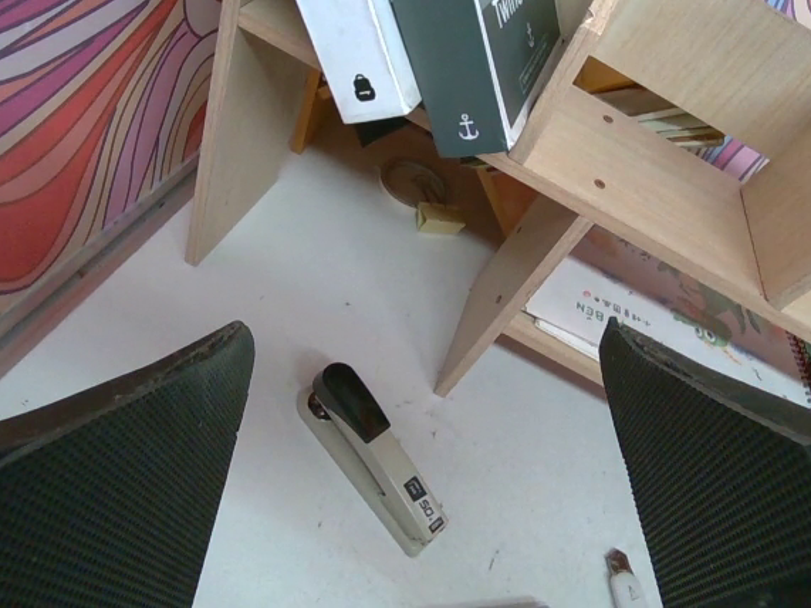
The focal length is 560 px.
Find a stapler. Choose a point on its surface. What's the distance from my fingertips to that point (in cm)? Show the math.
Where the fingertips would meet: pixel (425, 333), depth ≈ 14.9 cm
Stapler: pixel (341, 412), depth ≈ 41.0 cm
Ahead = object depth − fingertip depth = 41.0 − 14.9 = 26.1 cm
Right of the fingertips ≈ -6.4 cm
Down from the fingertips ≈ 8.9 cm
Straight-line distance = √(ahead² + right² + down²) = √(26.1² + (-6.4)² + 8.9²) = 28.3 cm
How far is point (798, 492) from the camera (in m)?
0.069
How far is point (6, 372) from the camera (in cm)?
38.3
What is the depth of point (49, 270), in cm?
48.4
